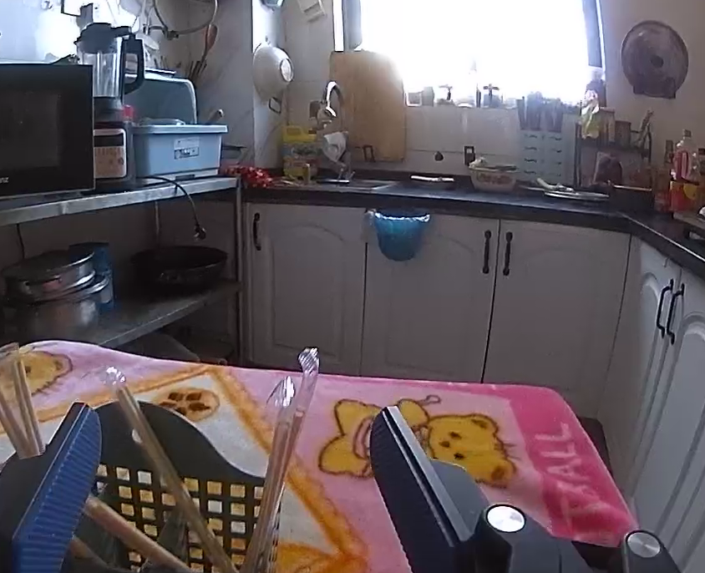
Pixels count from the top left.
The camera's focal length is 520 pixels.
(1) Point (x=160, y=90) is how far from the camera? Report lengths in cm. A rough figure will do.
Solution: 153 cm
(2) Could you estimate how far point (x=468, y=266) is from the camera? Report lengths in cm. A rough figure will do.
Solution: 152 cm
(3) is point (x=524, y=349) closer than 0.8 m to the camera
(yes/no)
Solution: no
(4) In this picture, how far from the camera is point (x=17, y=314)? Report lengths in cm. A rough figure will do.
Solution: 98 cm
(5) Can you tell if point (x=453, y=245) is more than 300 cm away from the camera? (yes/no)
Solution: no
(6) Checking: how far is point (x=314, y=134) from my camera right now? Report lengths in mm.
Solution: 1983 mm
